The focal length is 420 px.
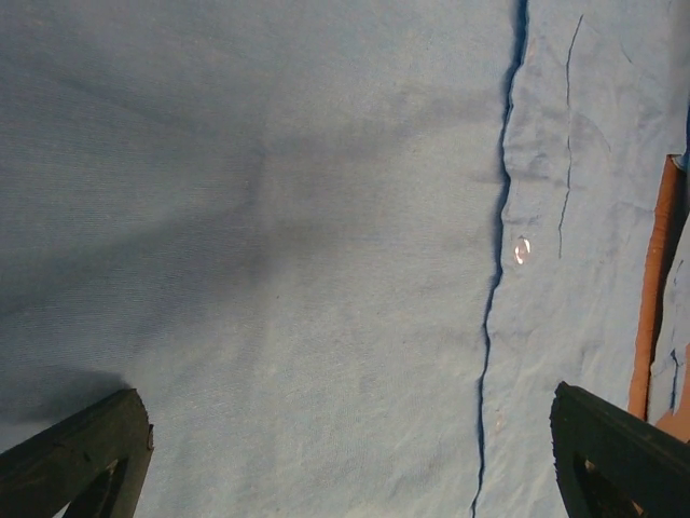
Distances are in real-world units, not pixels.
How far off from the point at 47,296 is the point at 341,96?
0.087 metres

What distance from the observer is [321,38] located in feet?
0.371

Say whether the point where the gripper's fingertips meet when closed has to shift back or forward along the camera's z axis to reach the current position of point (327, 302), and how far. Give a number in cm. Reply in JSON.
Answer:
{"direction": "forward", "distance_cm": 3.1}

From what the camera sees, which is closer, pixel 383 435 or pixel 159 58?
pixel 159 58

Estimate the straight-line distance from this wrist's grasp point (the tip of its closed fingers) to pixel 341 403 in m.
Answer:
0.040

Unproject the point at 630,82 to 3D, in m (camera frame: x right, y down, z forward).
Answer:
(0.187, -0.115, 0.271)

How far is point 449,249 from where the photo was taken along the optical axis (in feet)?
0.533

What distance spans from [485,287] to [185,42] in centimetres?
14.6

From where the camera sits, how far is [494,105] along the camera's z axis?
6.73 inches

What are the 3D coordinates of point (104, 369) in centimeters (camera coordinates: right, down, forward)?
(-5.0, 2.3, 8.8)

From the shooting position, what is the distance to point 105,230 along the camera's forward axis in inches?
3.36

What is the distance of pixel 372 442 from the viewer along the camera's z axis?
0.145 metres

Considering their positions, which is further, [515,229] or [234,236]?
[515,229]

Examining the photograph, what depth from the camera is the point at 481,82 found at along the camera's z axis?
16.3 cm

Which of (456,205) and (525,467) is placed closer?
(456,205)

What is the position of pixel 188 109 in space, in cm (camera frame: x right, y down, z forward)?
(-3.4, -3.3, 9.3)

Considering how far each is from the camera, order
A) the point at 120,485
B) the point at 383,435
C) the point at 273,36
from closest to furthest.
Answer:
the point at 120,485
the point at 273,36
the point at 383,435

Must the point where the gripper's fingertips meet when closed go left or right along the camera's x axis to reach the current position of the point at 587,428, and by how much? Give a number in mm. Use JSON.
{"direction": "right", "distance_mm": 45}

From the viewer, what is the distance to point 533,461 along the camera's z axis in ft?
0.765

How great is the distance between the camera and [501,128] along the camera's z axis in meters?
0.177

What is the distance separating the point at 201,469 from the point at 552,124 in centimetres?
20.8

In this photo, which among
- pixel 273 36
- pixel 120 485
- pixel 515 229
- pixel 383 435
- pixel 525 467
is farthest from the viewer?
pixel 525 467

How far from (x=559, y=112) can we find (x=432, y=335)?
13.3 centimetres

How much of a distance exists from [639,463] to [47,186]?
112mm

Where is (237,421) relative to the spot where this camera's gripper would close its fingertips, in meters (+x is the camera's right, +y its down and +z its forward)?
(-0.029, 0.008, 0.016)

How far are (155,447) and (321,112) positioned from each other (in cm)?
9.4

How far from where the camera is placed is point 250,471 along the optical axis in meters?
0.115
